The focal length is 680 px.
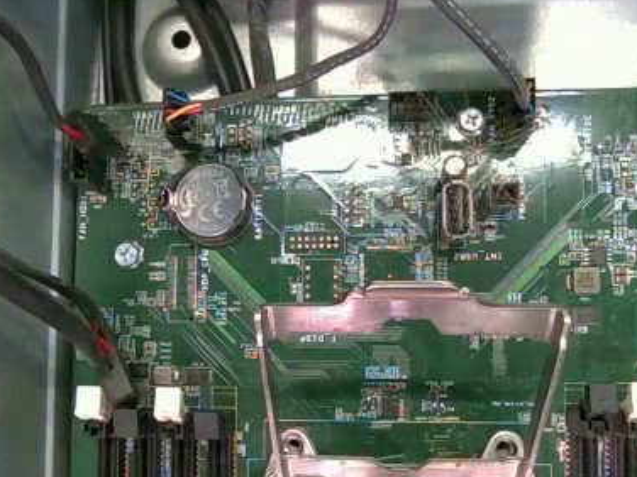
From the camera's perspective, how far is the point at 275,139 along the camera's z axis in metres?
0.191

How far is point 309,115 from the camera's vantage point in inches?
7.55

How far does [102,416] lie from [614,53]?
0.574 ft

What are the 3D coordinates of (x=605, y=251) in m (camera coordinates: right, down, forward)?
(0.075, 0.004, 0.179)

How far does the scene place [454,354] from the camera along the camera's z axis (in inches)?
6.96

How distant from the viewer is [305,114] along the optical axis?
192mm

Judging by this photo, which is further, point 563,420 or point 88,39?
point 88,39

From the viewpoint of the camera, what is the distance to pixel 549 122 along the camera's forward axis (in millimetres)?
186

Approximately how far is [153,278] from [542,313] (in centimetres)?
10.6

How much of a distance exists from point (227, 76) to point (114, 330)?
8.3 centimetres

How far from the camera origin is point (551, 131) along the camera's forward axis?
0.186 meters

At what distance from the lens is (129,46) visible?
0.217 m

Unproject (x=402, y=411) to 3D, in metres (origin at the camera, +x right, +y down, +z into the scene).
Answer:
(0.022, 0.046, 0.175)

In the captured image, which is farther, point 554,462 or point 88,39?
point 88,39

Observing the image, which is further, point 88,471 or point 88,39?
point 88,39

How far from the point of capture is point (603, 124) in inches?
7.28

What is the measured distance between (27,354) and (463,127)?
128mm

